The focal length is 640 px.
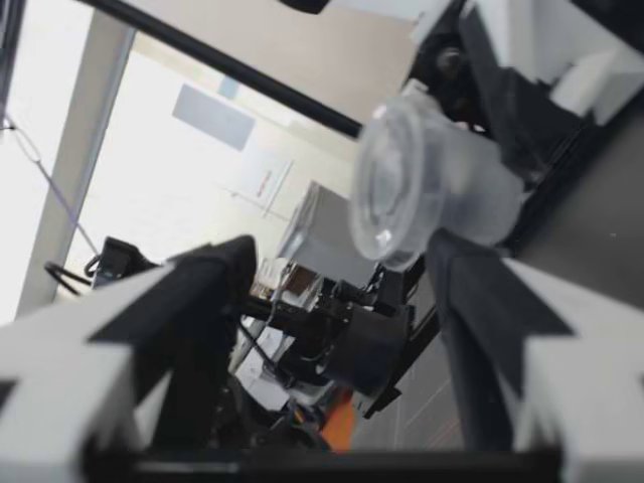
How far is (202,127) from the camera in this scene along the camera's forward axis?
378.6 cm

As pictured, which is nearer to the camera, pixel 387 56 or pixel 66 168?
pixel 387 56

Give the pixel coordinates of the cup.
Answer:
[423, 185]

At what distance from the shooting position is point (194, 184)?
3945 millimetres

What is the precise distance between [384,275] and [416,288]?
6.3 centimetres

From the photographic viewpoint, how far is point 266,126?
12.242 feet

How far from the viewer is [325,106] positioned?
802 millimetres

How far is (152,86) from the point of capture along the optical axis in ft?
12.226

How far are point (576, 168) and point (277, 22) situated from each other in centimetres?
45.3

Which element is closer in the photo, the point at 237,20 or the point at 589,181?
the point at 589,181

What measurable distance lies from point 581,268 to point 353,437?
1.526 feet

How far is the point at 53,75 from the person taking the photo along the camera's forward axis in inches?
139.26

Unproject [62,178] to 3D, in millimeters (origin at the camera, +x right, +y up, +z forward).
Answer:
(-1585, 448, 3968)

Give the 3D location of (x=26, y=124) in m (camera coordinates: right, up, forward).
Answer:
(-1.689, 0.734, 3.703)

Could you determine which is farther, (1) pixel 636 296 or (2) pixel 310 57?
(2) pixel 310 57

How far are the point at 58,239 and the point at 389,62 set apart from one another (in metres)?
3.854

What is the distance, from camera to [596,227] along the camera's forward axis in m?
0.509

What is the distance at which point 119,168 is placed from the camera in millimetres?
3970
